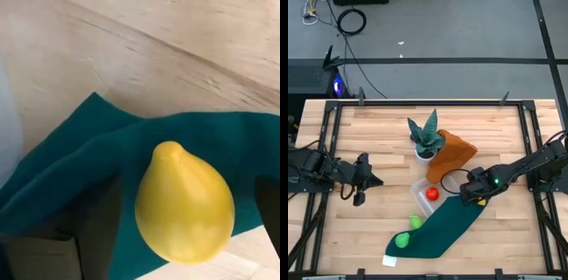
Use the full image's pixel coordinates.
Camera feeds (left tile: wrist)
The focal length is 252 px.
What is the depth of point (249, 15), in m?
0.111
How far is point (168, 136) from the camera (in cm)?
12.5
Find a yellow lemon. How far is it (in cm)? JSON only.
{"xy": [185, 203], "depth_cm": 10.3}
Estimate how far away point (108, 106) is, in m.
0.123
